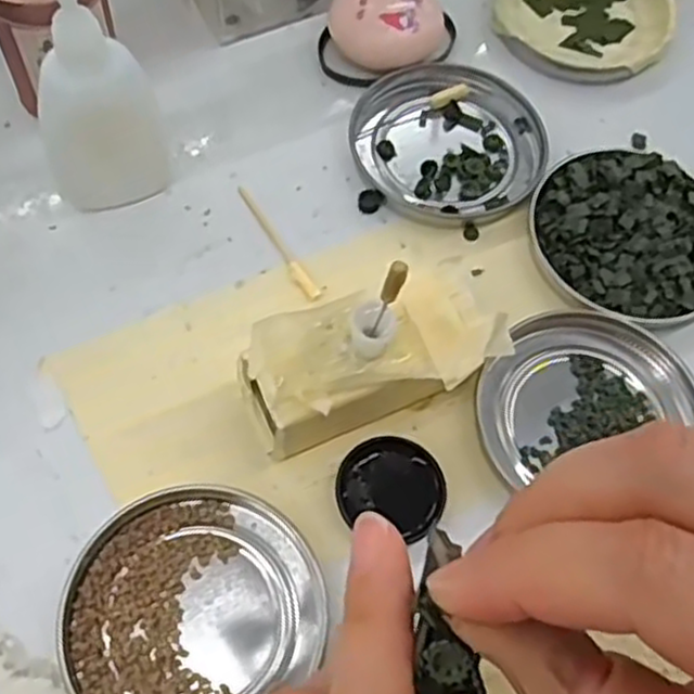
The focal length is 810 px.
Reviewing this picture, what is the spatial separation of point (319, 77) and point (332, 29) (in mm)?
21

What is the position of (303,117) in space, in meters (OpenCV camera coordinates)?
(-0.019, -0.097, 0.344)

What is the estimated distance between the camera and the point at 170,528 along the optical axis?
263 millimetres

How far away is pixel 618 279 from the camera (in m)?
0.310

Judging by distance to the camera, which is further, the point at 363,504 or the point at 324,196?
the point at 324,196

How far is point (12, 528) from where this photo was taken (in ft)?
0.858

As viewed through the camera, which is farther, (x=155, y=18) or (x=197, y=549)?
(x=155, y=18)

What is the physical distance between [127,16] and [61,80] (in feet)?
0.370

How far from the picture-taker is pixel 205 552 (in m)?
0.262

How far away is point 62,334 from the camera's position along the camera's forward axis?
29.3 centimetres

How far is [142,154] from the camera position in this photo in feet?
0.987

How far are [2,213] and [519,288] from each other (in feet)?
0.670

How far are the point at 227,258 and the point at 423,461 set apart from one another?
0.108 m

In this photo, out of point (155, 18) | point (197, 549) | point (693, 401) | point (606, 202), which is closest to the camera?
point (197, 549)

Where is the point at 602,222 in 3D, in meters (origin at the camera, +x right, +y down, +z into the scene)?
(0.098, -0.048, 0.318)

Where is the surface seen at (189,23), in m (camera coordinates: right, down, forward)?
(-0.071, -0.147, 0.364)

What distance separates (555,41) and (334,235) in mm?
147

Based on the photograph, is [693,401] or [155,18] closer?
[693,401]

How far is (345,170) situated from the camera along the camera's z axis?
33.2 centimetres

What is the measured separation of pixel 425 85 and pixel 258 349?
0.553 feet

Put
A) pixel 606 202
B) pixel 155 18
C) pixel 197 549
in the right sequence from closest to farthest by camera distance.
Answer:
pixel 197 549 → pixel 606 202 → pixel 155 18

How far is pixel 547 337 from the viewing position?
1.008 feet

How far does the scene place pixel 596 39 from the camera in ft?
1.237
